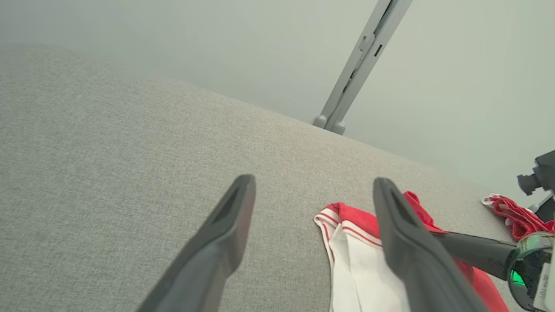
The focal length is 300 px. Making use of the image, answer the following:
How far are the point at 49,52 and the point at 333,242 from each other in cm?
47.1

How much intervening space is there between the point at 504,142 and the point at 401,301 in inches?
39.48

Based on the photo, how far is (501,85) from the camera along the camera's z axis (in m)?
0.867

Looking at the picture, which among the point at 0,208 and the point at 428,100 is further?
the point at 428,100

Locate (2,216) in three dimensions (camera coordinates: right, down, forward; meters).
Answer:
(-0.206, 0.046, 0.230)

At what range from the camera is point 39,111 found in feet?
1.073

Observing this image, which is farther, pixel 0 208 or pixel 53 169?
pixel 53 169

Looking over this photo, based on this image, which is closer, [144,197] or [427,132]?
[144,197]

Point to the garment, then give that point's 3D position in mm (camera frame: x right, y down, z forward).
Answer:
(365, 277), at (86, 119, 276)

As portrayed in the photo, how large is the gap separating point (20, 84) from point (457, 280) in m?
0.459

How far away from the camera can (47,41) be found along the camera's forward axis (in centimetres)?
79.4

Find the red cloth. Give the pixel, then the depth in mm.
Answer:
(518, 217), 491 mm

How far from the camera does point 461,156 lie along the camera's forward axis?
3.338 feet

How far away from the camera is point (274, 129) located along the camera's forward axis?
0.474 meters

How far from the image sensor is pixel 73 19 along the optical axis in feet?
2.513

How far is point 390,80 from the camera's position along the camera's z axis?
0.869 m

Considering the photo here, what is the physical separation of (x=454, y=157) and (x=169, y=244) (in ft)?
3.494

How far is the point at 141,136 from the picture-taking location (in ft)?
1.139

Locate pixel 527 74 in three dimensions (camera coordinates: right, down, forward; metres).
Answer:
(0.775, -0.257, 0.844)
